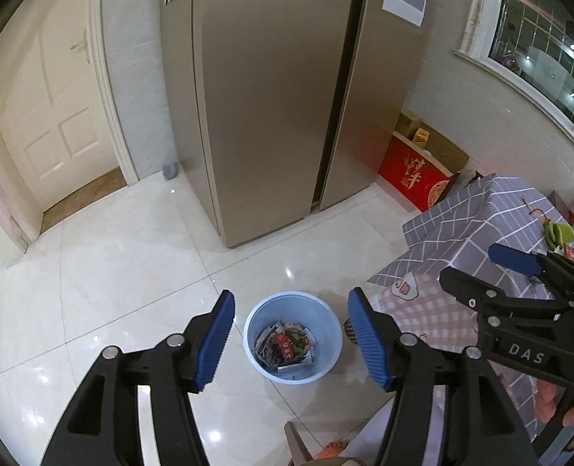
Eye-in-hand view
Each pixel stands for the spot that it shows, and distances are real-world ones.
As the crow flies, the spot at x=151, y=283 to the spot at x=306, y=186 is 29.3 inches.
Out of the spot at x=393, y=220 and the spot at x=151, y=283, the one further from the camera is the spot at x=393, y=220.
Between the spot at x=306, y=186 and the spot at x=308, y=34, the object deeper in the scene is the spot at x=306, y=186.
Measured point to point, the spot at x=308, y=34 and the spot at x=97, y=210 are 52.2 inches apart.
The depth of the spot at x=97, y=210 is 40.2 inches.
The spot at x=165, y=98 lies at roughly 37.1 inches from the camera.
